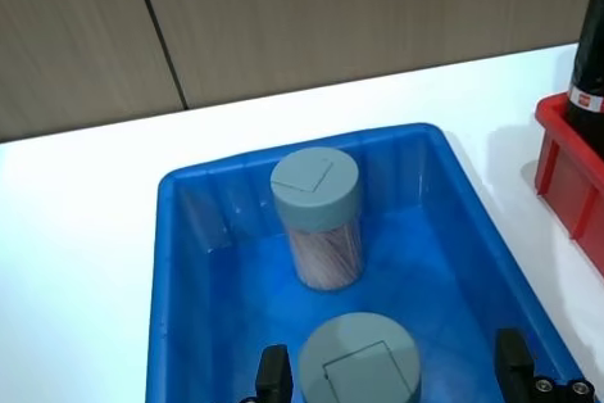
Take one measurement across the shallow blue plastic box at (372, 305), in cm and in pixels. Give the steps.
True span ≈ 17.2 cm
Edges: (150, 330), (530, 289)
Apparent span = √((530 − 150)² + (330 − 289)²) = 382 px
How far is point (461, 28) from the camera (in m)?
0.499
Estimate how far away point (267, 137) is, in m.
0.441
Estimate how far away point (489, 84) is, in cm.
49.4
